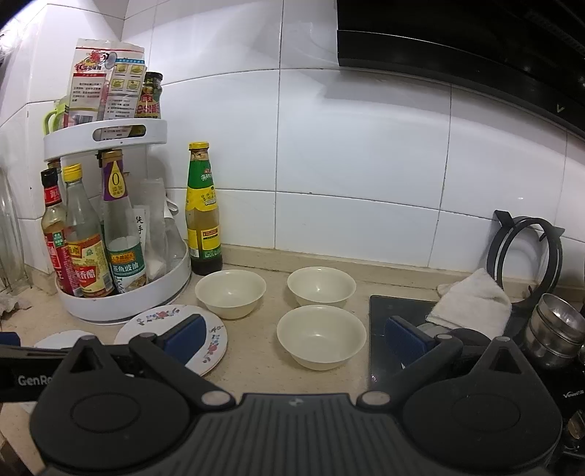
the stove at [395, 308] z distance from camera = 45.6 centimeters
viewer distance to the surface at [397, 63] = 33.5 centimeters
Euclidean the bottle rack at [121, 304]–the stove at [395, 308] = 46.3 centimeters
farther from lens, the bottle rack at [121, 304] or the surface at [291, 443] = The bottle rack at [121, 304]
